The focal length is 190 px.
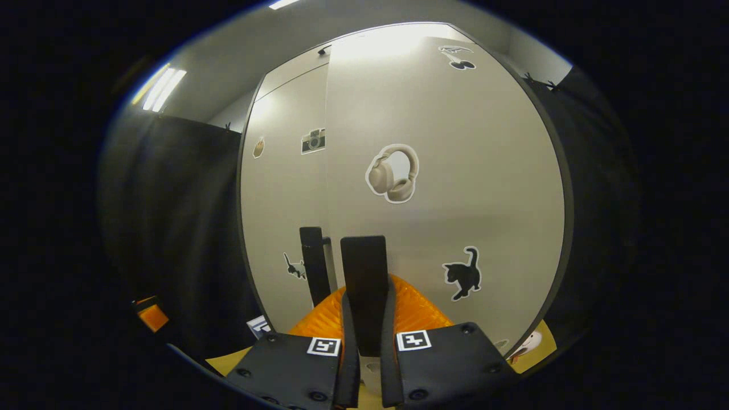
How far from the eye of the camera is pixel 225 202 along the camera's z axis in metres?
0.668

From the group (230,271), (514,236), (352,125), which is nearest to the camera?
(514,236)

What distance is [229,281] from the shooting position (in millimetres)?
607

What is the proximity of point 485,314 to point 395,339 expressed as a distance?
14.8 centimetres

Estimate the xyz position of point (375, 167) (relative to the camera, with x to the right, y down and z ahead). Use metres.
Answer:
(0.010, -0.050, 0.186)

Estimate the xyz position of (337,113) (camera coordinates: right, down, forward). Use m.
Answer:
(-0.037, -0.143, 0.208)

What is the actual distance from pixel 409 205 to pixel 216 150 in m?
1.047

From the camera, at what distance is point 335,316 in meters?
0.100

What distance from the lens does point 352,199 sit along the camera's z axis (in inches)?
7.77

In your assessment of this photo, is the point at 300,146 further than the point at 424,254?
Yes

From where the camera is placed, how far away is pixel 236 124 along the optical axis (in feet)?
4.790

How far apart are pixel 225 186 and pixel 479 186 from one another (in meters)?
0.952

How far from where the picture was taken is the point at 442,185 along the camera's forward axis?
161 millimetres

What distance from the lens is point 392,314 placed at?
9.5 centimetres

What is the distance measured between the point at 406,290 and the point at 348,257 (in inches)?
2.15

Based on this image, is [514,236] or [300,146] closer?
[514,236]

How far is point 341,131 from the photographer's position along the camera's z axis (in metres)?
0.205

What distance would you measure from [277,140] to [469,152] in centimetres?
27.7

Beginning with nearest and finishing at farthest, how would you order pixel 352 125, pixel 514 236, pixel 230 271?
pixel 514 236
pixel 352 125
pixel 230 271

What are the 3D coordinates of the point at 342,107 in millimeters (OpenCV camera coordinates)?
(-30, -152, 205)

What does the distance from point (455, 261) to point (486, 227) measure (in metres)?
0.047

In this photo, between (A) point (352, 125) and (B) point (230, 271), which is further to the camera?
(B) point (230, 271)

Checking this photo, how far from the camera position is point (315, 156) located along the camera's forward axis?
23.4cm
